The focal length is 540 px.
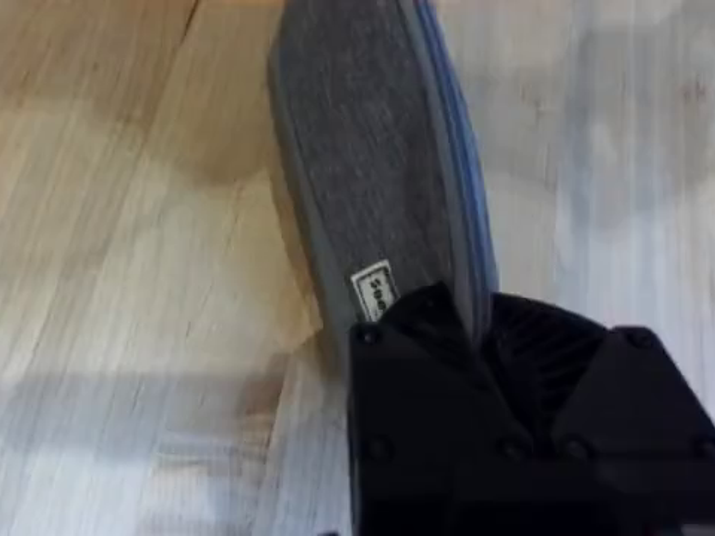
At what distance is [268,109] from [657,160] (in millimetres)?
258

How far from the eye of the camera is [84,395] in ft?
0.738

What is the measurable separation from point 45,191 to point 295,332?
0.437ft

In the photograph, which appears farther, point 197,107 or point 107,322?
point 197,107

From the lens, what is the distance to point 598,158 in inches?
13.87

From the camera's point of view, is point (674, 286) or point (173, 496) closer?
point (173, 496)

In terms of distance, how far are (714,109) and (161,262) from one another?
393 mm

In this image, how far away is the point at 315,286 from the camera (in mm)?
269

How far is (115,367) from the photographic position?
0.232 metres

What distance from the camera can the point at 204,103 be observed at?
0.284 metres

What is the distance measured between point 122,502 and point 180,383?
0.171 ft

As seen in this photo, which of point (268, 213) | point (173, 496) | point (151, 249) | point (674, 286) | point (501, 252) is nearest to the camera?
point (173, 496)

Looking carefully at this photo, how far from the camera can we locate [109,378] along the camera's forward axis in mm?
230

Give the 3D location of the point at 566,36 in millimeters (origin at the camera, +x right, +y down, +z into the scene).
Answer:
(143, -159, 379)

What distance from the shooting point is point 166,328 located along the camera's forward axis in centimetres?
24.3

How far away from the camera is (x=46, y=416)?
219mm

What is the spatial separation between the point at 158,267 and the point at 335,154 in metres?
0.098

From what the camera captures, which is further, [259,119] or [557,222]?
[557,222]

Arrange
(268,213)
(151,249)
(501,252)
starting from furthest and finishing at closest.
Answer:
(501,252)
(268,213)
(151,249)

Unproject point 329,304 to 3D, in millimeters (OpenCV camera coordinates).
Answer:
(-13, 17, 258)

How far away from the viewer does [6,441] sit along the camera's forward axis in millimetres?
212

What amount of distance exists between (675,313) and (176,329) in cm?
28.7

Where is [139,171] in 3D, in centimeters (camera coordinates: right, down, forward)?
(-10.7, -4.7, 26.2)
